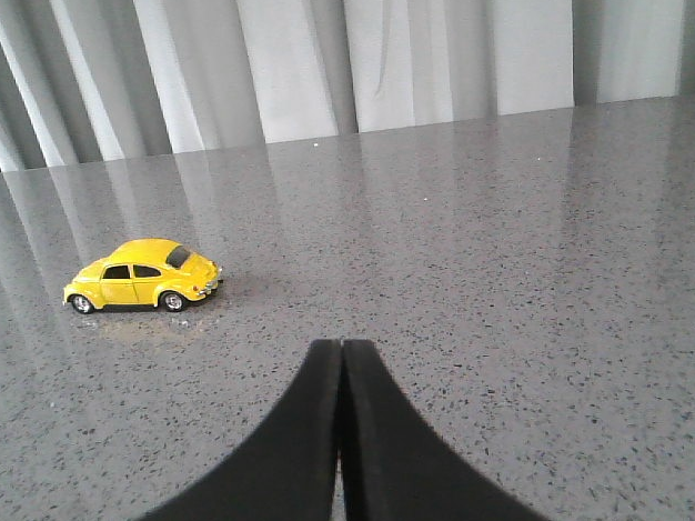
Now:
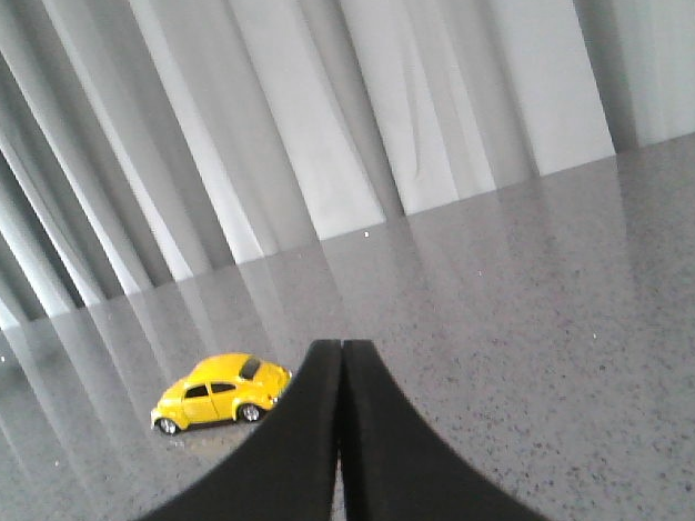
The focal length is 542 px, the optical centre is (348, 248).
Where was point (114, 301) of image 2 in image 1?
[34, 172]
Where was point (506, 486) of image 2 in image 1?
[422, 399]
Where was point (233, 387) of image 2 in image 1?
[158, 273]
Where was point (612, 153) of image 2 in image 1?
[570, 105]
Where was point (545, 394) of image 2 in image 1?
[472, 320]
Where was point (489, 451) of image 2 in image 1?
[410, 366]
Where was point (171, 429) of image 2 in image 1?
[85, 307]
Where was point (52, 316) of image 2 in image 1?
out of view
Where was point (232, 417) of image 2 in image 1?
[153, 303]
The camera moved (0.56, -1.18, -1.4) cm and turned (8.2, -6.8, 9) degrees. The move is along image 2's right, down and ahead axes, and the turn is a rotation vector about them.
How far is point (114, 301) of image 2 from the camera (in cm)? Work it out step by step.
Same point in image 1: (34, 172)
Lens distortion: small
With the camera's turn undone = (34, 172) rotated by (-8.2, 6.8, -9) degrees = (114, 294)
Shift in y = 294 - 301 = -7 px, too small to triangulate
Depth by eye ~ 81.5 cm
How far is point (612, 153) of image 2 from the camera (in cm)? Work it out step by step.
Same point in image 1: (570, 105)
Lens distortion: small
With the camera's turn undone = (570, 105) rotated by (-8.2, 6.8, -9) degrees = (620, 141)
Shift in y = 141 - 153 = -12 px
Pixels from centre = 141 - 248 = -107 px
Depth = (focal length * move down - pixels from centre * move ahead) / shift = (542 * (-1.18) - (-107) * (-1.4)) / (-12) = (-639.56 - 149.8) / (-12) = -789.36 / (-12) = 65.8 cm
